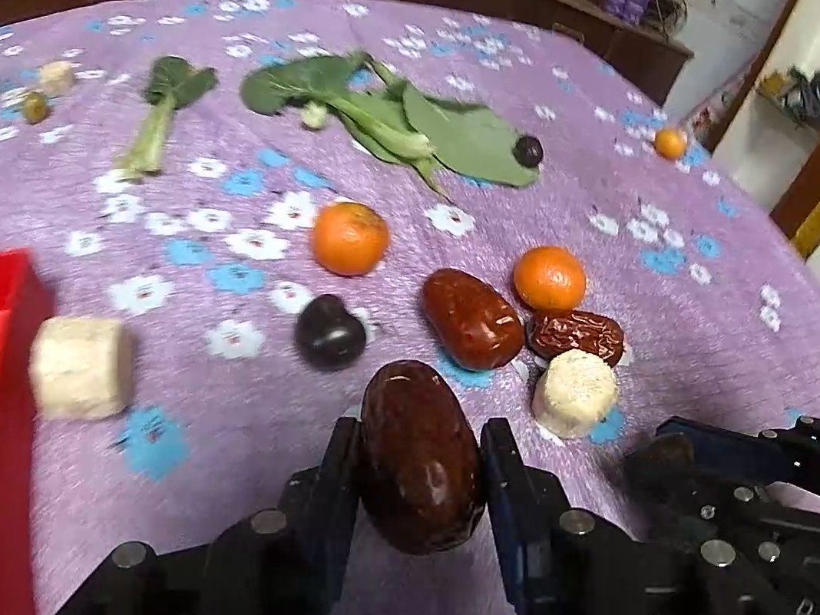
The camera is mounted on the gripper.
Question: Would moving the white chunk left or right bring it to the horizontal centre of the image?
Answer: right

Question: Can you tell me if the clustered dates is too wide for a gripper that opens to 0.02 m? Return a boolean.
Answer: true

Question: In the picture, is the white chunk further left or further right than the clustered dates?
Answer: left

